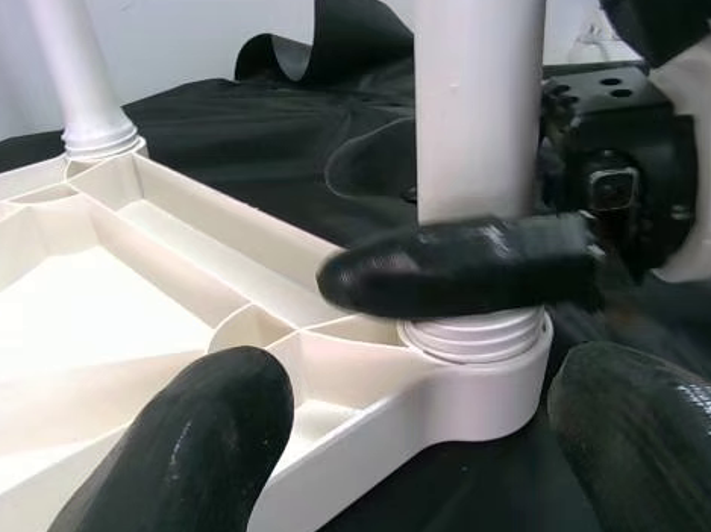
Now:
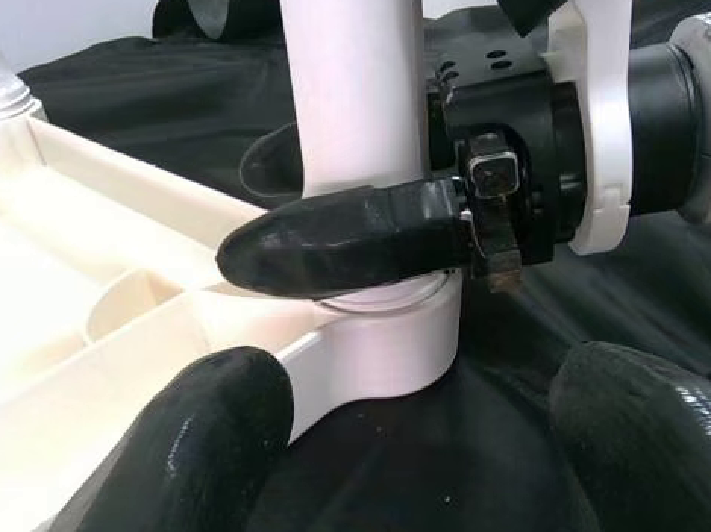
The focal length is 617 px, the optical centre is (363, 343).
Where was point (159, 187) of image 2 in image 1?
[260, 229]
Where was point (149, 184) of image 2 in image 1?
[249, 225]
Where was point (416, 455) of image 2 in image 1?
[499, 496]
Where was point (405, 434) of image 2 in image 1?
[489, 476]
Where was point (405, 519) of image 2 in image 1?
out of view
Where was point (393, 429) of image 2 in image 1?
[478, 471]
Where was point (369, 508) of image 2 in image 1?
out of view
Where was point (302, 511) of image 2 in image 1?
out of view
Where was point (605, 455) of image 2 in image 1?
on the gripper
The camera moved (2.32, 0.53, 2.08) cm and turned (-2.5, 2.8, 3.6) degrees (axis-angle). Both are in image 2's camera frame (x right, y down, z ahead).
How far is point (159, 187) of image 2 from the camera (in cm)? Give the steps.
Same point in image 1: (260, 229)
Lens distortion: small
With the camera's turn undone = (260, 229) rotated by (2.5, -2.8, -3.6) degrees = (220, 207)
Shift in x = 220 − 159 = 61 px
Pixels from centre = 220 − 363 = -143 px
Depth = (focal length × move right − pixels from centre × move ahead) ÷ shift = (617 × 2.32 − (-143) × 2.08) ÷ 61 = (1431.44 − (-297.44)) ÷ 61 = 1728.88 ÷ 61 = 28.3 cm
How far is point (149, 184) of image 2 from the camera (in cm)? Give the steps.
Same point in image 1: (249, 225)
Lens distortion: small
With the camera's turn undone = (249, 225) rotated by (2.5, -2.8, -3.6) degrees = (208, 204)
Shift in x = 208 − 149 = 59 px
Pixels from centre = 208 − 363 = -155 px
Depth = (focal length × move right − pixels from centre × move ahead) ÷ shift = (617 × 2.32 − (-155) × 2.08) ÷ 59 = (1431.44 − (-322.4)) ÷ 59 = 1753.84 ÷ 59 = 29.7 cm
